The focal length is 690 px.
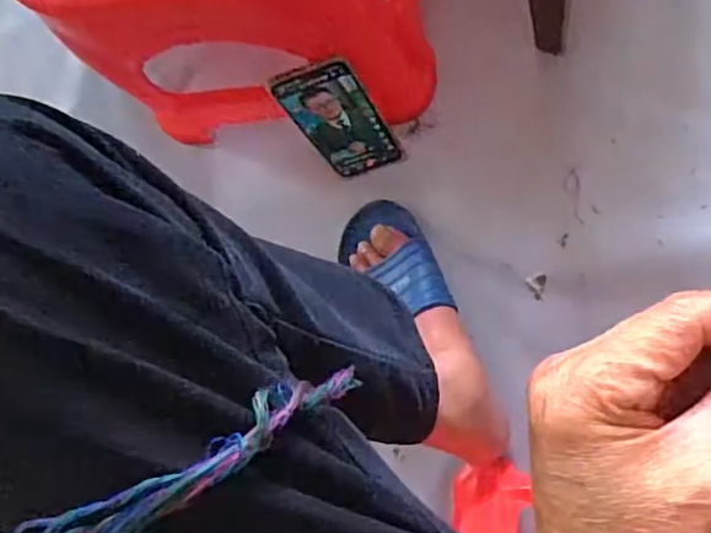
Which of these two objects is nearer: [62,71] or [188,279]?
[188,279]

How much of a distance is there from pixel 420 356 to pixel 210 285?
25.8cm

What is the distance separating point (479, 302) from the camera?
71.7 cm

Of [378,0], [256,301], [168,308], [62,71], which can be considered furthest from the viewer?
[62,71]

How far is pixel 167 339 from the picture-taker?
299mm

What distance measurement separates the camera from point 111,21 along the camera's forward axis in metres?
0.612

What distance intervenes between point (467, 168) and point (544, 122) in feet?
0.311

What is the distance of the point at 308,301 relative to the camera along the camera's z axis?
0.425 metres

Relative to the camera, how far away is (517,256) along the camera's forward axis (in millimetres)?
714

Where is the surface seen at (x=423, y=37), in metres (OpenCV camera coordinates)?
(0.074, -0.233, 0.722)

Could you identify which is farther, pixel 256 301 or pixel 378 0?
pixel 378 0

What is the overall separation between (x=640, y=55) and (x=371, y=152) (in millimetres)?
295

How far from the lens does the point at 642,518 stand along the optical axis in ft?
0.642

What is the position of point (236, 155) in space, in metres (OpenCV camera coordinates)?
(-0.125, -0.123, 0.829)

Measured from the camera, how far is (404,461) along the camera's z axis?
75.8cm

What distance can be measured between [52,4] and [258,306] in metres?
0.352

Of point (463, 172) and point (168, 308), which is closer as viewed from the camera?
point (168, 308)

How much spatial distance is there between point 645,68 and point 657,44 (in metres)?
0.026

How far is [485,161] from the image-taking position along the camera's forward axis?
0.731m

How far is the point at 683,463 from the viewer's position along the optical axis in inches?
7.73

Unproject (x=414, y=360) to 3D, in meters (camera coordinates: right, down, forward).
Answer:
(0.048, 0.073, 0.533)

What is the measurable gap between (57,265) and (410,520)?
0.198 metres

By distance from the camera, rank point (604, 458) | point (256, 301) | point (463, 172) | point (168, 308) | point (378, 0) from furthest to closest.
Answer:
point (463, 172) > point (378, 0) > point (256, 301) > point (168, 308) > point (604, 458)
